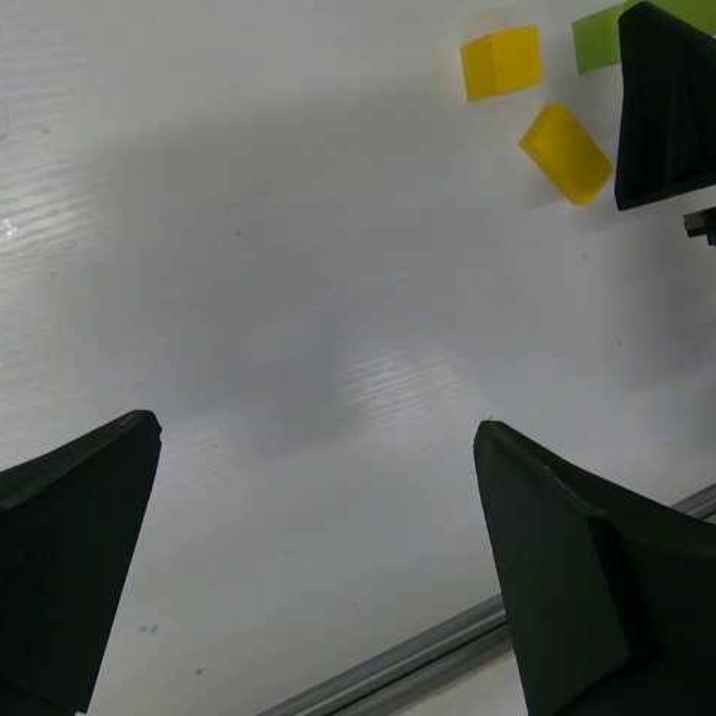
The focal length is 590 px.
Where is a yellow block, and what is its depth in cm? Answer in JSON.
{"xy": [557, 142], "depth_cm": 29.6}
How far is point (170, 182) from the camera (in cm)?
24.6
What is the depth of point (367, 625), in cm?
33.9
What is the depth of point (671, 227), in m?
0.349
